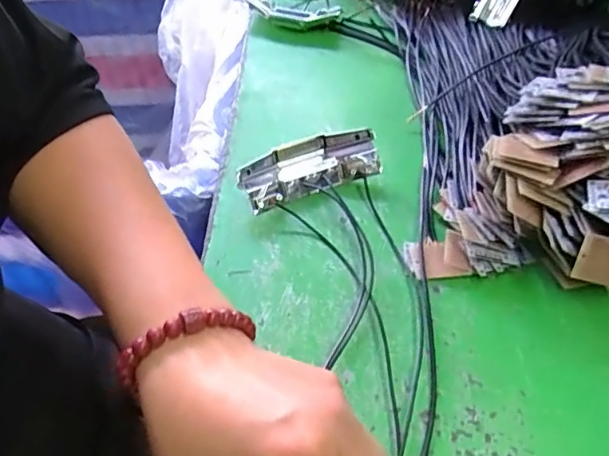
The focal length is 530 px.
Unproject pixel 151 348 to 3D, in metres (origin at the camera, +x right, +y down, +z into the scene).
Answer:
(-0.064, 0.050, 0.218)

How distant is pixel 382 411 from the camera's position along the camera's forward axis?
26.3cm

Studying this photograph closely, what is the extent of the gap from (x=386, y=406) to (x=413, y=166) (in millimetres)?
183

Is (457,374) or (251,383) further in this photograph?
(457,374)

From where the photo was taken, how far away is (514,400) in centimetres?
26.5

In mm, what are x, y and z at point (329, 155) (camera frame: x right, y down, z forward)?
(17, -51, 376)

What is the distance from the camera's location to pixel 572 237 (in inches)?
11.48

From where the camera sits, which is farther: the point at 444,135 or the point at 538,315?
the point at 444,135

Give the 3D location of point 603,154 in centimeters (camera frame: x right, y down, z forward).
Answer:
(16.0, -4.0, 29.2)

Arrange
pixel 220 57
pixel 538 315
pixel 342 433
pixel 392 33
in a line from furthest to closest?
pixel 220 57, pixel 392 33, pixel 538 315, pixel 342 433

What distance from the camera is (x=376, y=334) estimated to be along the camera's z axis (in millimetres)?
292

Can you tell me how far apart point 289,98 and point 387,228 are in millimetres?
163

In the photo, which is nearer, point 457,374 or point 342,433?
point 342,433

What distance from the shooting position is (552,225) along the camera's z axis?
0.30m

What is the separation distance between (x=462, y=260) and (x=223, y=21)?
467mm

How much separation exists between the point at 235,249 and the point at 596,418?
214mm

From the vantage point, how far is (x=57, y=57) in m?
0.30

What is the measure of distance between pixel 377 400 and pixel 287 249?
111 mm

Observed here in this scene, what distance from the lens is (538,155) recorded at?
0.32 metres

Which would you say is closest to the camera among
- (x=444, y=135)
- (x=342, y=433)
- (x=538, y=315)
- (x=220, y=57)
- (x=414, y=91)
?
(x=342, y=433)

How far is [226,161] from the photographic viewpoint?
0.41 metres

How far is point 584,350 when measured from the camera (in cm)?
28.3

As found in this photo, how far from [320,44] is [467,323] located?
326 mm
